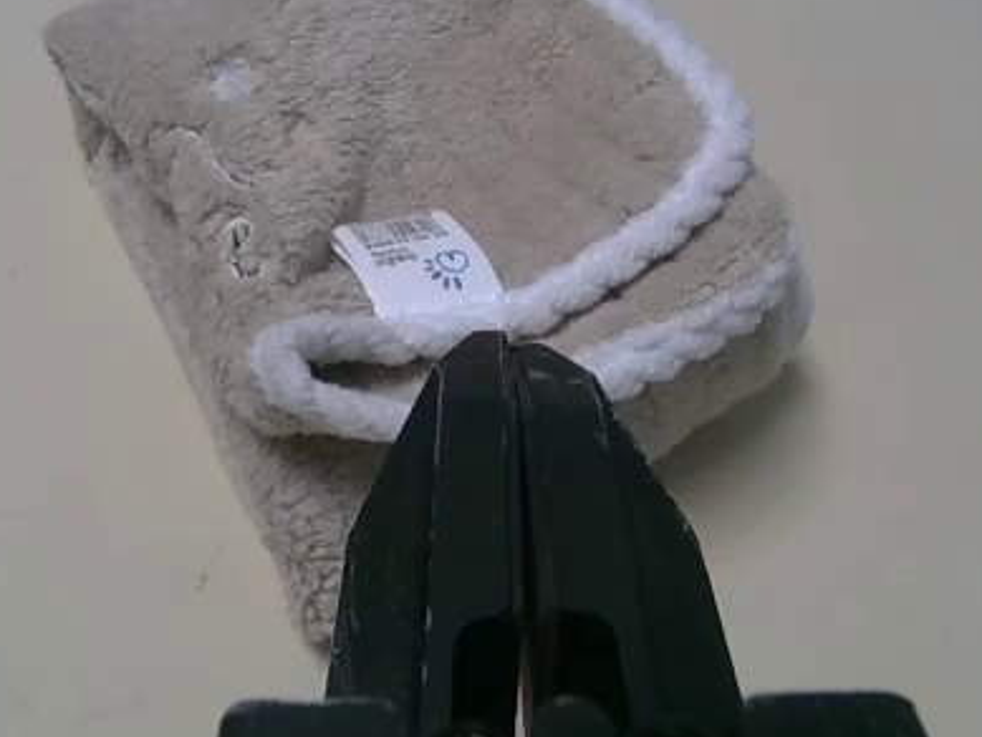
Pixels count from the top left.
required jaw opening for the small white label (centimeters): 2.4
spatial distance the small white label at (420, 263) to the towel at (430, 54) (centimeters): 6.4
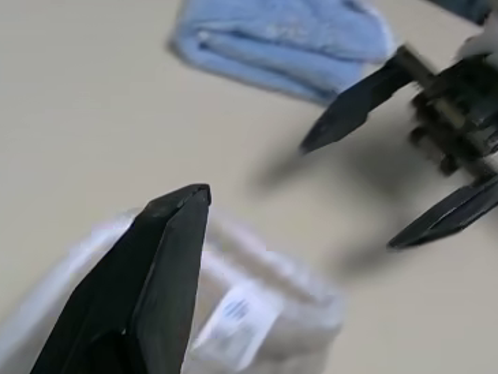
spatial distance the towel at (265, 22) to the small white label at (232, 336) (centimeters): 26.3
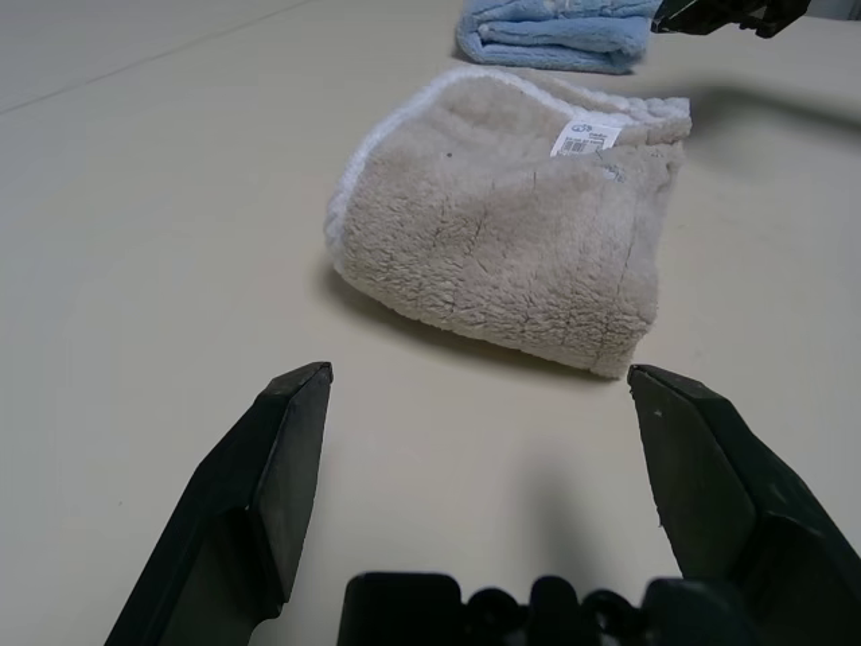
spatial distance the towel at (491, 238) to the small white label at (581, 137) (centimeters): 9.3
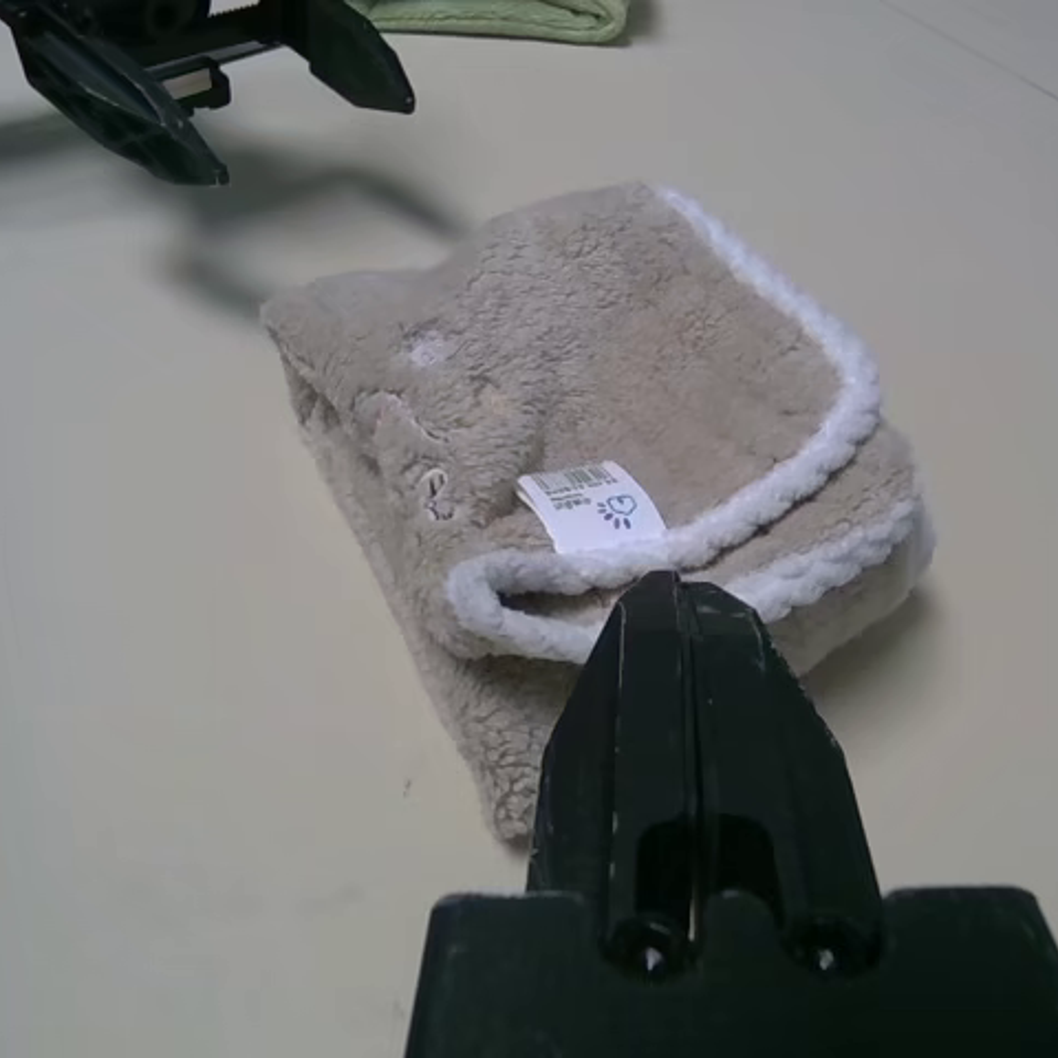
spatial distance the towel at (600, 331) to the small white label at (589, 508) (centimeters): 6.3
